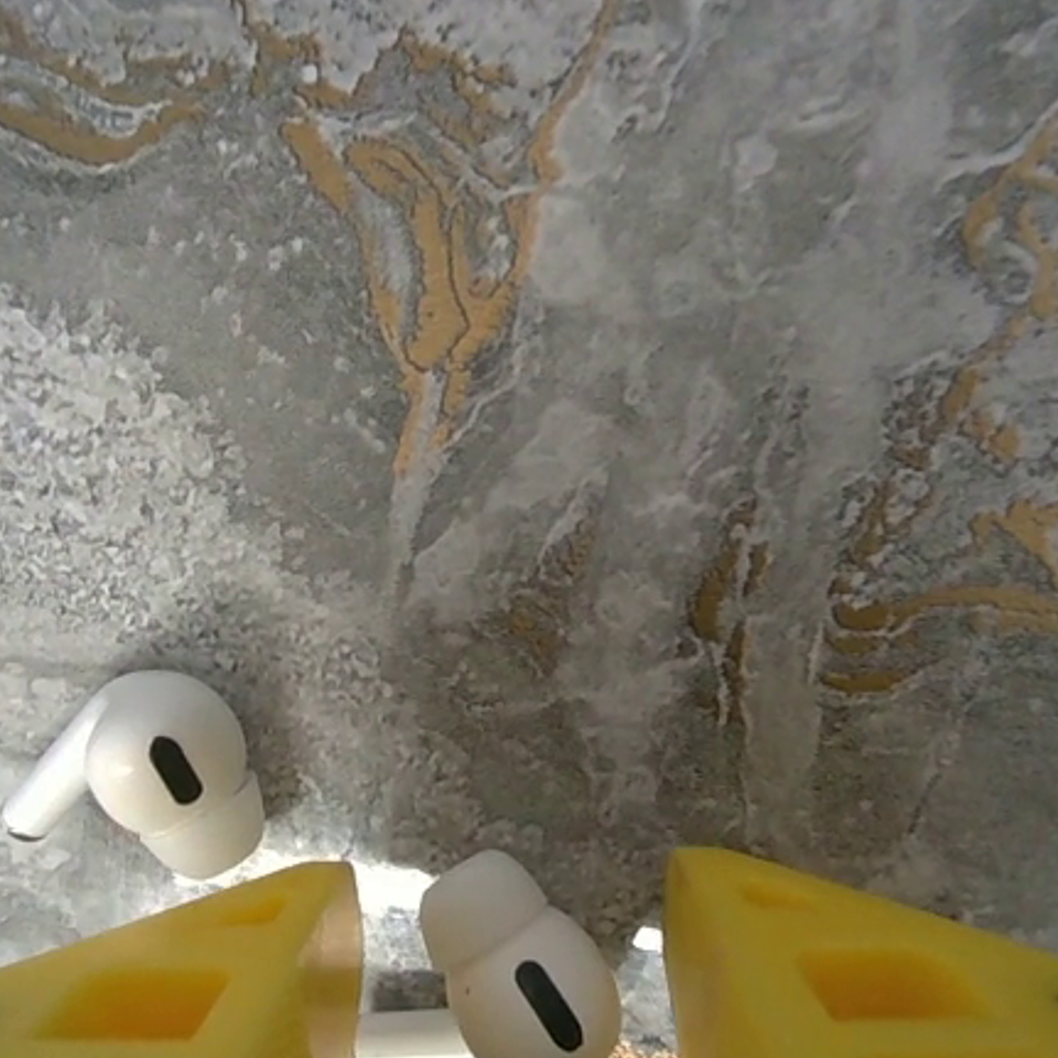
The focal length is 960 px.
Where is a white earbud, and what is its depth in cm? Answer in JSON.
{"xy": [158, 745], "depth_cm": 9.2}
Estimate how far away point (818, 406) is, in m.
0.08
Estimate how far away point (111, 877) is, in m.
0.11
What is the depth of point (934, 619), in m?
0.08
